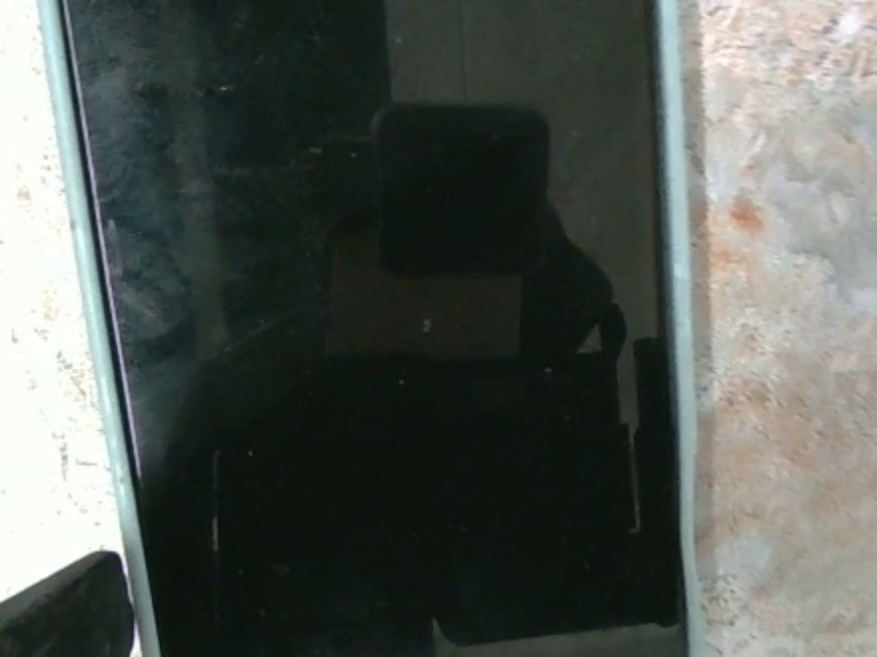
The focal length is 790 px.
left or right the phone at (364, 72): Left.
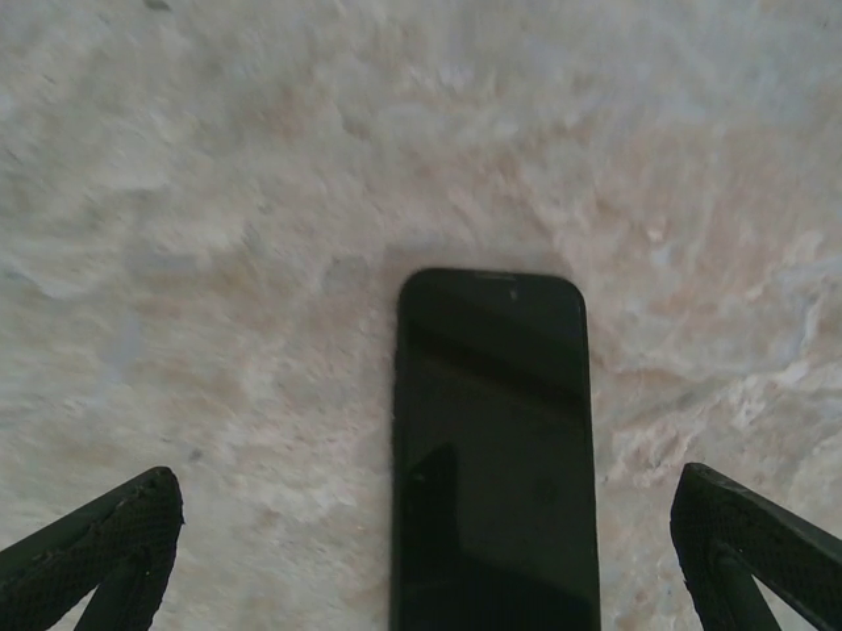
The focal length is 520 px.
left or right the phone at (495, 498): Right.
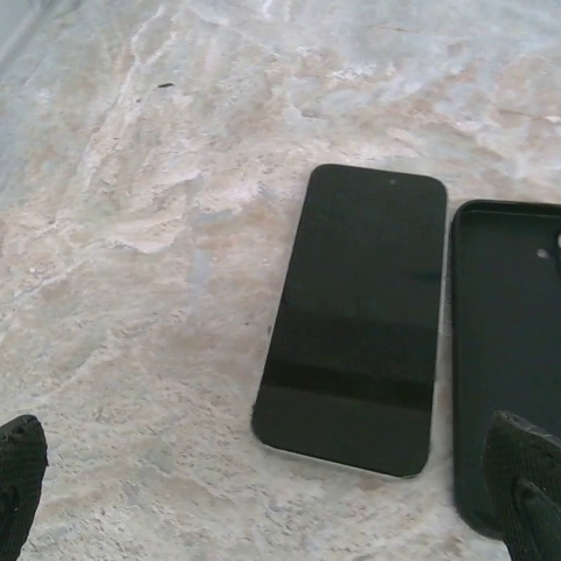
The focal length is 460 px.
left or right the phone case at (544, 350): Right.
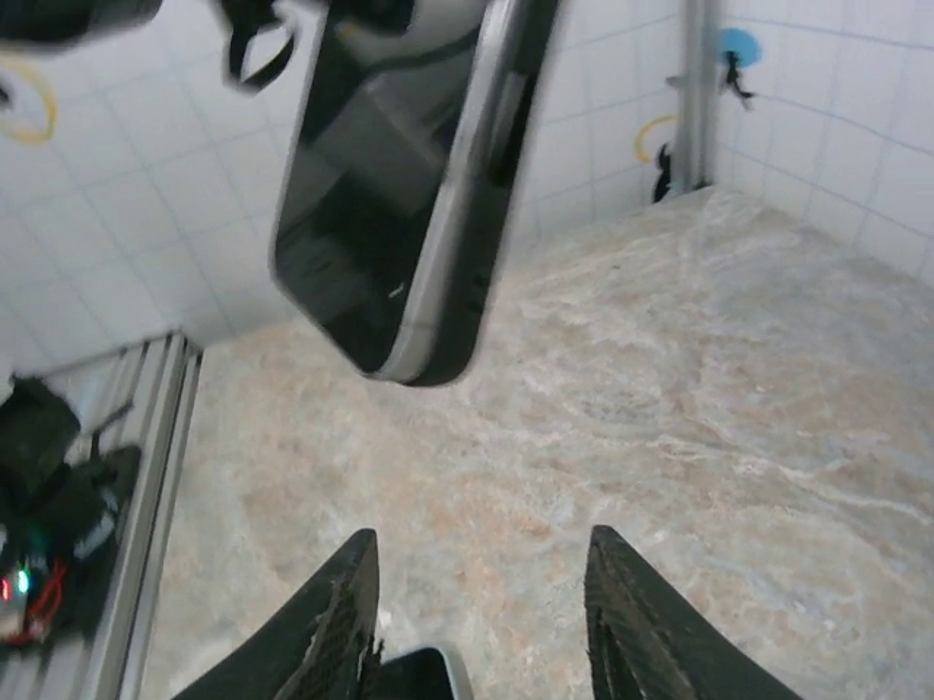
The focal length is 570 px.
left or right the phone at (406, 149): Left.
